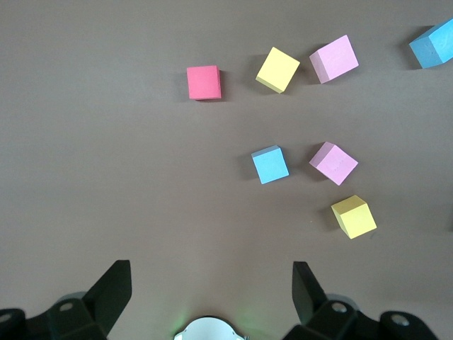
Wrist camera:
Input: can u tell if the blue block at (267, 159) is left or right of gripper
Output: Right
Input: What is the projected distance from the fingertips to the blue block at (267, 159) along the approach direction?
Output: 40.4 centimeters
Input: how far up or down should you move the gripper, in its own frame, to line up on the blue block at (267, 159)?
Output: Up by 5.4 centimeters
